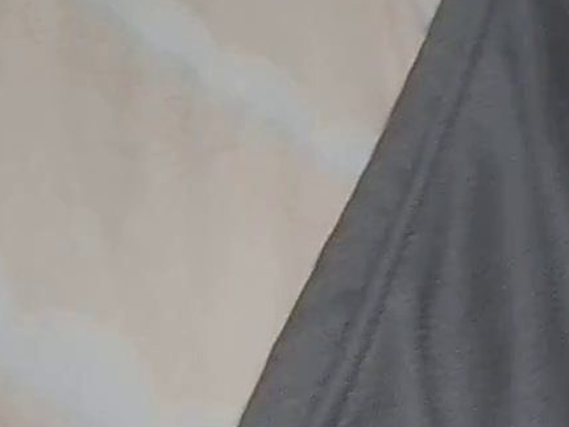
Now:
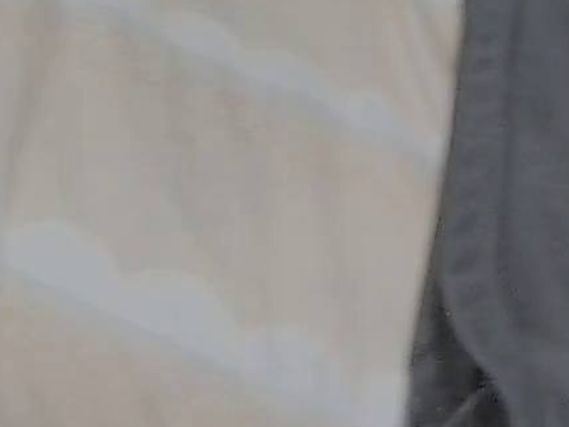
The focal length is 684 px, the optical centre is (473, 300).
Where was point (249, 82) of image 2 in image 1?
[214, 90]
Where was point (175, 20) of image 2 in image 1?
[140, 0]
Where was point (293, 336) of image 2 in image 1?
[221, 420]
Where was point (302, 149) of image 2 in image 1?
[265, 183]
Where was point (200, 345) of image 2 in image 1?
[104, 416]
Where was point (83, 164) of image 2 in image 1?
out of view
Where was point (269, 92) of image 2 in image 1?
[236, 107]
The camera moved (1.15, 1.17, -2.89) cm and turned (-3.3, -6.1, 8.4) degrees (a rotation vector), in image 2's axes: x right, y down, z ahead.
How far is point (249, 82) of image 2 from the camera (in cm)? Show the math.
Match in image 1: (214, 90)
Lens distortion: too large to triangulate
Depth ≈ 17.5 cm
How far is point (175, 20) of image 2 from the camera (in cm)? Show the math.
Match in image 1: (140, 0)
Lens distortion: too large to triangulate
Depth ≈ 17.6 cm
